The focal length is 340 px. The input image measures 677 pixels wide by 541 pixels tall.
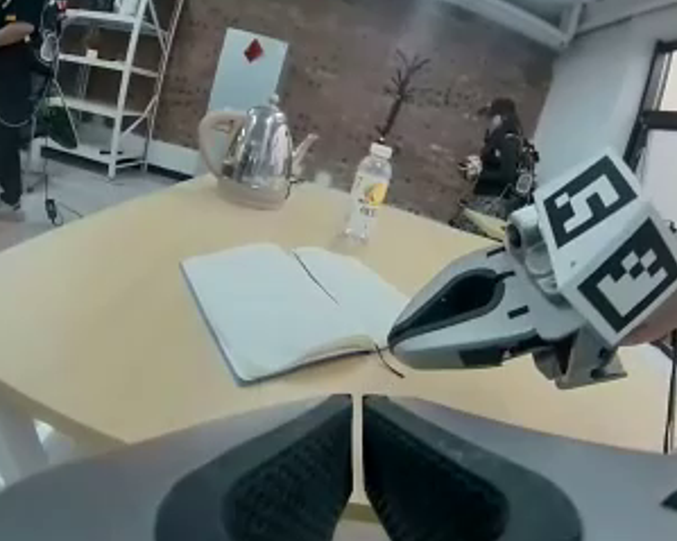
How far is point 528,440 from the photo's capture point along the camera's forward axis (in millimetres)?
76

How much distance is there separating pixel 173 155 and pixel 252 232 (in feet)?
10.62

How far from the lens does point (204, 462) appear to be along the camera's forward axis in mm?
70

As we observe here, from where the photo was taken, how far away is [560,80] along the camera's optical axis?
9.158ft

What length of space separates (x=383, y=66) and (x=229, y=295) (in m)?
3.30

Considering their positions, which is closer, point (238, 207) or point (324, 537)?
point (324, 537)

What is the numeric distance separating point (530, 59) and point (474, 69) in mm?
658

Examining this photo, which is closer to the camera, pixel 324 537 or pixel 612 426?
pixel 324 537

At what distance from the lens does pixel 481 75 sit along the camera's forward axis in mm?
2934

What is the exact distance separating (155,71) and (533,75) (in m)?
3.92

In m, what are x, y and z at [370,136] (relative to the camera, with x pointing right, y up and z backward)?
(0.312, 1.320, -3.199)

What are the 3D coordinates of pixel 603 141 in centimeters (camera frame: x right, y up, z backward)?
(220.3, 102.8, -227.0)

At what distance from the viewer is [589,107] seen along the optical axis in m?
2.41

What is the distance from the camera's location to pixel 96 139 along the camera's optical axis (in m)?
2.95

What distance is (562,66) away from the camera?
9.034 ft

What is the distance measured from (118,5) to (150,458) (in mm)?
3784

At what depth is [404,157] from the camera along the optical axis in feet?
10.65

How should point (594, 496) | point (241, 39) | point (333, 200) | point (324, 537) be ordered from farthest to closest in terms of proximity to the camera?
point (241, 39), point (333, 200), point (324, 537), point (594, 496)

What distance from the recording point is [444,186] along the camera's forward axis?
3356 millimetres

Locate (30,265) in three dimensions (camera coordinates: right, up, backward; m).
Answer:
(-0.323, -0.003, -0.291)

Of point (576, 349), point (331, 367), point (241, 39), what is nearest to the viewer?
point (576, 349)

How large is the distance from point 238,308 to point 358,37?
11.068 feet

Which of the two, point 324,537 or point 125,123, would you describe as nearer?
point 324,537
